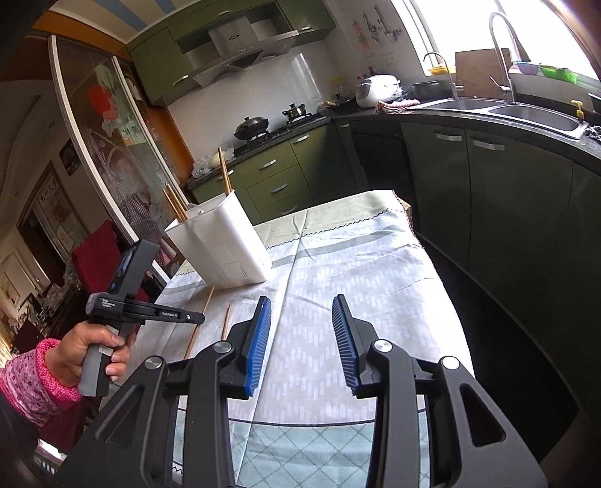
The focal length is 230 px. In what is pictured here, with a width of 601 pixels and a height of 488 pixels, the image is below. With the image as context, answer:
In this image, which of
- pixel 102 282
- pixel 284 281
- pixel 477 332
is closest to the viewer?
pixel 284 281

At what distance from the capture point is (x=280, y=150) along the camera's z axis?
168.0 cm

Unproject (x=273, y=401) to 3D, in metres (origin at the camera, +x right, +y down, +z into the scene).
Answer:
(-0.027, 0.168, 0.213)

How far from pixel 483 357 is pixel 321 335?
805 millimetres

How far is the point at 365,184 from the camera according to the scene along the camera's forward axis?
1752mm

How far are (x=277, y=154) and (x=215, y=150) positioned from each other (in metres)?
0.79

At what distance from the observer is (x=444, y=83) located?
0.89 m

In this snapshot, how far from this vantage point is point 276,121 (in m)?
2.03

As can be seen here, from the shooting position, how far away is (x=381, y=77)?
115.4cm

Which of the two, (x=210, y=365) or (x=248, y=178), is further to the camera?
(x=248, y=178)

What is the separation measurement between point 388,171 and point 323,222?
0.98 metres

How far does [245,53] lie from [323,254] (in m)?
1.88

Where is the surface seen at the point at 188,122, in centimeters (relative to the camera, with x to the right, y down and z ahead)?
(-108.7, -123.6, 185.3)

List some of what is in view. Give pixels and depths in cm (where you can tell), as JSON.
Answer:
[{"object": "sink", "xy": [526, 109]}, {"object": "held chopstick", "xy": [207, 303], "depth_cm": 41.4}, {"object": "holder", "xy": [222, 244], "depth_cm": 35.5}, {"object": "pale patterned tablecloth", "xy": [357, 263], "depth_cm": 33.8}, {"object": "red chair", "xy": [98, 255]}]

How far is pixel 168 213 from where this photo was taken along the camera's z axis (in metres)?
1.28

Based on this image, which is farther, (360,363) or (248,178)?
(248,178)

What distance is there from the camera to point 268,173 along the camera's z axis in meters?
1.76

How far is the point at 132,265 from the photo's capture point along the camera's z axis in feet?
0.73
